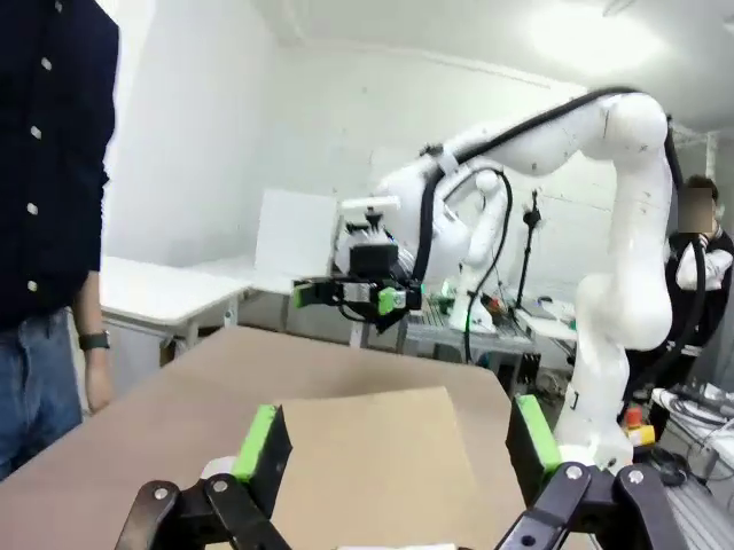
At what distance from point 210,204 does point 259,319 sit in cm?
85.2

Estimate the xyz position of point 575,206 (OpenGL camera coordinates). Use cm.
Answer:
(175.9, 62.8, -318.7)

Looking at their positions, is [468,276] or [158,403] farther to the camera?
[468,276]

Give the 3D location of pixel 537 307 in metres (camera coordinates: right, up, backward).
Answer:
(0.983, -0.154, -2.268)

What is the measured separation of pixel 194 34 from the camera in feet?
6.029

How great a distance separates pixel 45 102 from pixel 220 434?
0.451m

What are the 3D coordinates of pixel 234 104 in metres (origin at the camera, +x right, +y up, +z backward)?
(-0.909, 1.208, -2.579)

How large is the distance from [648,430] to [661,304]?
38.9cm

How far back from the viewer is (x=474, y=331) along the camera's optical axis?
1.759 m

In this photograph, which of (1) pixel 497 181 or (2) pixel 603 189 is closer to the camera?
(1) pixel 497 181

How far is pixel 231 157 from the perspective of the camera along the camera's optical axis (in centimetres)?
272.3

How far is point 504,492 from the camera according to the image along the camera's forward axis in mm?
428

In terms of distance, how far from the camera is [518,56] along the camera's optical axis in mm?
2661

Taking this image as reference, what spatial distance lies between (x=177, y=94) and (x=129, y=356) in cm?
137.0

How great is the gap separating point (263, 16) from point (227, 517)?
10.655 feet

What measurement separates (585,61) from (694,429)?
9.018 feet

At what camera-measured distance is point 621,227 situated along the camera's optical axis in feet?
1.890

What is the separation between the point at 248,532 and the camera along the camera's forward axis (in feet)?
0.268

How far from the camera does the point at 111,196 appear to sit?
154.4 centimetres

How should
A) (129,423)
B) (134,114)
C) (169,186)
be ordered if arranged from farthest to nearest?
(169,186)
(134,114)
(129,423)

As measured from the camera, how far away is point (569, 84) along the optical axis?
2881mm

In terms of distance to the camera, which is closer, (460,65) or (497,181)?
(497,181)

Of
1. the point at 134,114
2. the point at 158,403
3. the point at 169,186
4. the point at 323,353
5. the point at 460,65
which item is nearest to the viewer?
the point at 158,403
